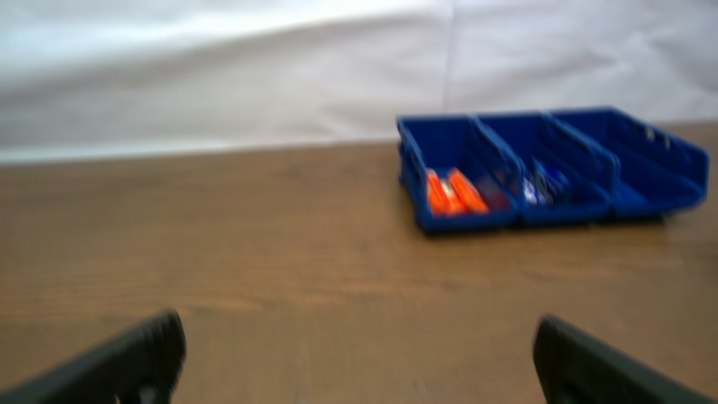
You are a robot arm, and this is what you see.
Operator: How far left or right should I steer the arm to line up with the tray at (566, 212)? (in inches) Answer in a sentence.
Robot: Laterally, the tray at (566, 212) lies away from the gripper tips by 8.1 inches right.
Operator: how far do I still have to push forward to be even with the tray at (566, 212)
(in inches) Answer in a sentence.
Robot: The fingertips would draw even with the tray at (566, 212) after a forward move of 10.8 inches.
